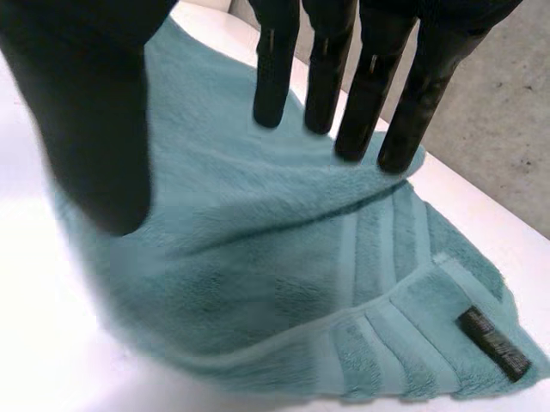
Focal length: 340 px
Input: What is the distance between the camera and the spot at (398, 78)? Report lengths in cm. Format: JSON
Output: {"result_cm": 65.1}
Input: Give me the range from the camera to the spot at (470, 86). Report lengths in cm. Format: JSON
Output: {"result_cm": 57.6}
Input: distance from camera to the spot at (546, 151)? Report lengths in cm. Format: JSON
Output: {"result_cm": 52.5}
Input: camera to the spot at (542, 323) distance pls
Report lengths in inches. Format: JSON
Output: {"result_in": 13.4}
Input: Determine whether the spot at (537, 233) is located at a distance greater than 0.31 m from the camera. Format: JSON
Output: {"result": true}
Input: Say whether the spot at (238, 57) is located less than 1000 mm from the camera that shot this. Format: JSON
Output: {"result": true}
